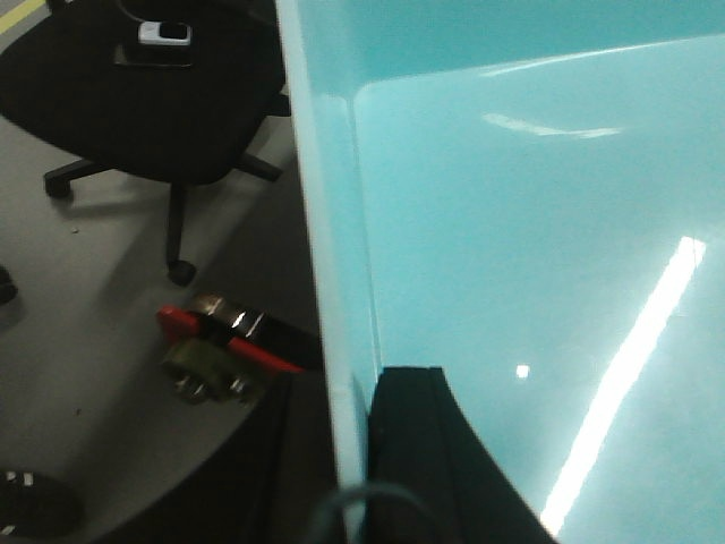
Which of these two is further from the camera: the blue bin at (510, 227), the spot at (118, 373)?
The spot at (118, 373).
Is the spot at (602, 236) or the spot at (53, 309) the nearer one?
The spot at (602, 236).
Can you tell how far the spot at (177, 128) is from the camera?
93.3 centimeters.
please estimate depth for the spot at (650, 153)
20.7 centimeters.
